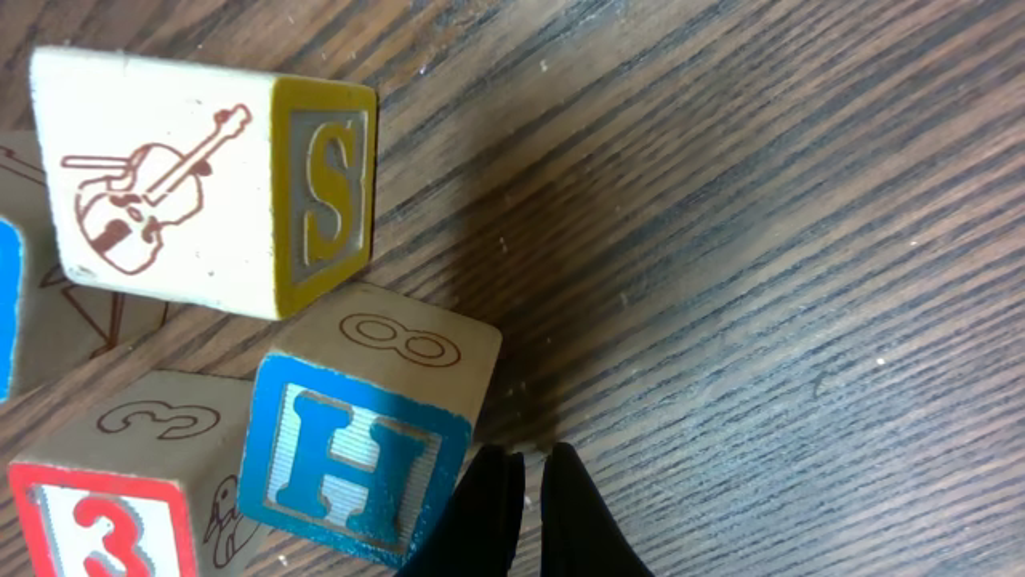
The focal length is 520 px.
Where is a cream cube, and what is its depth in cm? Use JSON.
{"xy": [176, 169], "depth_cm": 6.1}
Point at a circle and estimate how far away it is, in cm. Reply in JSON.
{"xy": [377, 334], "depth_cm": 8.1}
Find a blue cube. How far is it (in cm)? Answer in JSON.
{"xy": [356, 457], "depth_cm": 7.2}
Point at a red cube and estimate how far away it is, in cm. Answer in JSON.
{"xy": [88, 521], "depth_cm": 8.2}
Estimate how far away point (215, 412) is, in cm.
9.5
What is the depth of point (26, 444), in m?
0.119
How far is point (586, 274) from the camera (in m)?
0.091
